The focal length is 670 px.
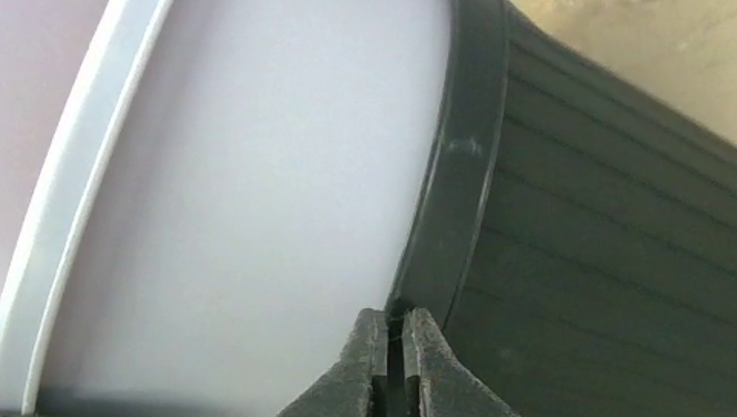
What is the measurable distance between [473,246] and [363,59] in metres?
0.05

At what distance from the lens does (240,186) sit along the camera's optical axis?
13.6 centimetres

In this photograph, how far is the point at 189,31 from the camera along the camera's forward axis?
0.13 m

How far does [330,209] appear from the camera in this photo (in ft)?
0.47

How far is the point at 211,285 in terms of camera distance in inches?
5.37

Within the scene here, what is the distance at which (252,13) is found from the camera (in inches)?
5.52

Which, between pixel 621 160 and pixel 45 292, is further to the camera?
pixel 621 160

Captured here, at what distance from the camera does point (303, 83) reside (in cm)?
14.2

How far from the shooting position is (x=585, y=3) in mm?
583

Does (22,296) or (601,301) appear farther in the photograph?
(601,301)

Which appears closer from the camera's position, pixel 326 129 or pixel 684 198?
pixel 326 129

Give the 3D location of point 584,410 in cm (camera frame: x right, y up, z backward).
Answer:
(5.6, -5.2, -16.5)

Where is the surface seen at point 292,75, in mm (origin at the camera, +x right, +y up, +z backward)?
(-16, 27, -142)

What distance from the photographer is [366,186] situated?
0.476ft

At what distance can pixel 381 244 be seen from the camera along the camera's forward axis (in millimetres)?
146

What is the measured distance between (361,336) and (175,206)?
0.04 meters

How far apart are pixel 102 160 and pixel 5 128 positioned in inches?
31.99

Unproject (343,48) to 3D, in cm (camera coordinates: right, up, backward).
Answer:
(-0.5, 3.5, -14.8)

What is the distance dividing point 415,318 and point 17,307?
75mm

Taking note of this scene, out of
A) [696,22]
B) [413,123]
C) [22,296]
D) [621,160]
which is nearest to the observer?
[22,296]

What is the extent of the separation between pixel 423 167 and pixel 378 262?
0.02 metres

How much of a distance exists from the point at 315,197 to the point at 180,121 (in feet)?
0.10

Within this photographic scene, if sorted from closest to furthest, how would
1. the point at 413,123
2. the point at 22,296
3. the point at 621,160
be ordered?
the point at 22,296 → the point at 413,123 → the point at 621,160
